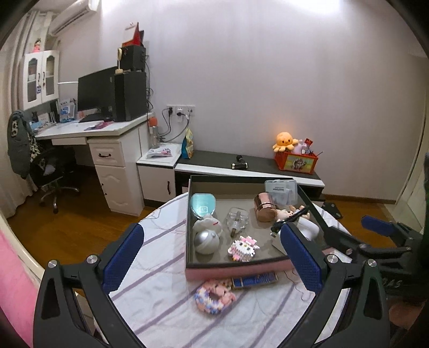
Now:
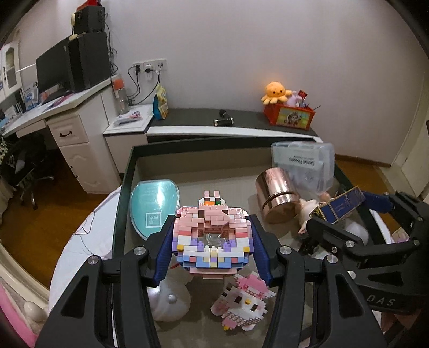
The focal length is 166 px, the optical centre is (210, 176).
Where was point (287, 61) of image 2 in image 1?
[296, 112]
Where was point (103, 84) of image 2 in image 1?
[141, 119]
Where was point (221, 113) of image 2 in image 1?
[237, 158]
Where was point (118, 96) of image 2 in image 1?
[152, 132]
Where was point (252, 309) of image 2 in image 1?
[247, 249]
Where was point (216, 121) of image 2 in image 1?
[233, 165]
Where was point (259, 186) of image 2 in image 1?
[255, 202]
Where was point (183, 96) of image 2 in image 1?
[207, 140]
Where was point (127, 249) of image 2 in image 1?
[190, 219]
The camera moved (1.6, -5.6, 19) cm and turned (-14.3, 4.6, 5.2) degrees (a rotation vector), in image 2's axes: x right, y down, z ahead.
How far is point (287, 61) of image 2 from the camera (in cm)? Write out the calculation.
In image 1: (296, 112)
Lens distortion: too large to triangulate
Estimated depth ≈ 88.3 cm
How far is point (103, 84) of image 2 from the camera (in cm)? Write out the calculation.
In image 1: (141, 119)
Lens distortion: too large to triangulate
Estimated depth ≈ 75.9 cm
